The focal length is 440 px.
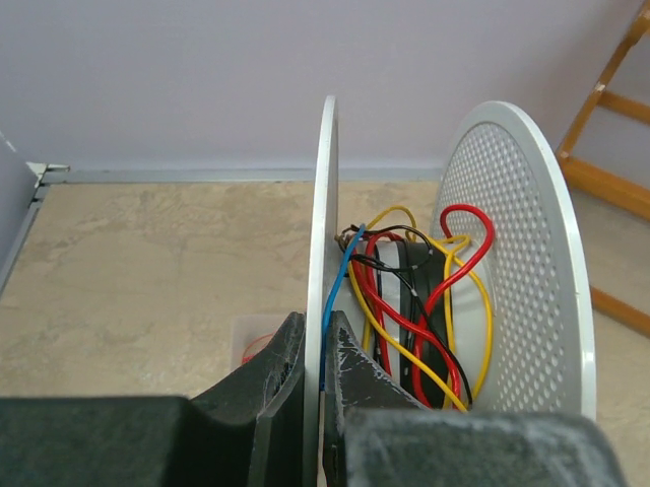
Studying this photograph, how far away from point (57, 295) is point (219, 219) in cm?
22.7

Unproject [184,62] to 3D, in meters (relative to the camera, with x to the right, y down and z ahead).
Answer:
(-0.169, -0.219, 0.533)

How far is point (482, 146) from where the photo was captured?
16.0 centimetres

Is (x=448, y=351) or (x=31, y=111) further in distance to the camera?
(x=31, y=111)

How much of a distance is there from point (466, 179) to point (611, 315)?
1.538 feet

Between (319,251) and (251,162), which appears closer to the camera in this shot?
(319,251)

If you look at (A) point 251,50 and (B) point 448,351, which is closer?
(B) point 448,351

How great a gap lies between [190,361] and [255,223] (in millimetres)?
204

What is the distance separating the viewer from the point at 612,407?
1.538ft

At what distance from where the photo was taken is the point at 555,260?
11.0 centimetres

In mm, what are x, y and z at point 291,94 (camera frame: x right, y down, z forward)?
(-42, -192, 567)

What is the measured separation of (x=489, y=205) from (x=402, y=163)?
0.524 metres

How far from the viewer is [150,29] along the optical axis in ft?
1.637

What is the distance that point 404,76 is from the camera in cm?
53.6

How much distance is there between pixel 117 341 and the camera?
0.536m

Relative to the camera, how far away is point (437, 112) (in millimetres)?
580

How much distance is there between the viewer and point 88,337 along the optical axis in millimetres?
539

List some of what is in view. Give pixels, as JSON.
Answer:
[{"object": "cables", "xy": [414, 345]}]
